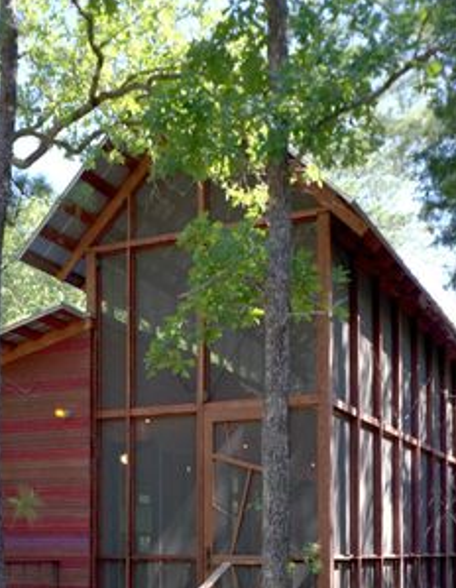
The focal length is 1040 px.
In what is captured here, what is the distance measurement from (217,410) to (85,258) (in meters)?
2.75

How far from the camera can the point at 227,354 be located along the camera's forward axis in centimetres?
1075

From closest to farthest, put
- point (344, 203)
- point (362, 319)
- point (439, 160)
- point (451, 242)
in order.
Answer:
point (439, 160) → point (451, 242) → point (344, 203) → point (362, 319)

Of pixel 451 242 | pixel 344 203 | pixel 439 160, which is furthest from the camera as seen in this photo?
pixel 344 203

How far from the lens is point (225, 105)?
252 inches

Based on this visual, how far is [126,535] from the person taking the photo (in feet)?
36.0

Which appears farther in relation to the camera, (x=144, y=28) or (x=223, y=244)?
(x=144, y=28)

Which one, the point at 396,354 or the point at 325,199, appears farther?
the point at 396,354

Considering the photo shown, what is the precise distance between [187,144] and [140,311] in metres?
4.96

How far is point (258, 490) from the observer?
10.4 meters

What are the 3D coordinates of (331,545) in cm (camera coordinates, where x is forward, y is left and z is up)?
(924, -93, -227)

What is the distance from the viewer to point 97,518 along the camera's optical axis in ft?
37.0

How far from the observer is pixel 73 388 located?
11.7 metres

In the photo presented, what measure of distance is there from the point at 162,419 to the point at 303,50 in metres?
5.56

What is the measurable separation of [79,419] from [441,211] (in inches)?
240

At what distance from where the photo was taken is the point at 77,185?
1134 centimetres

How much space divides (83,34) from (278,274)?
616cm

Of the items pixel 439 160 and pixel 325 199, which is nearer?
pixel 439 160

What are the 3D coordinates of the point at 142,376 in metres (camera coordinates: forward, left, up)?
(11.30, 0.94, -0.90)

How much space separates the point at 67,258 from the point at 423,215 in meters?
6.52

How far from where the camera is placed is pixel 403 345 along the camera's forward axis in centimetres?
1321

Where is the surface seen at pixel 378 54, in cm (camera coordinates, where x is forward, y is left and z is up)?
(611, -86, 136)

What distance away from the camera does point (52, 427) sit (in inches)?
461
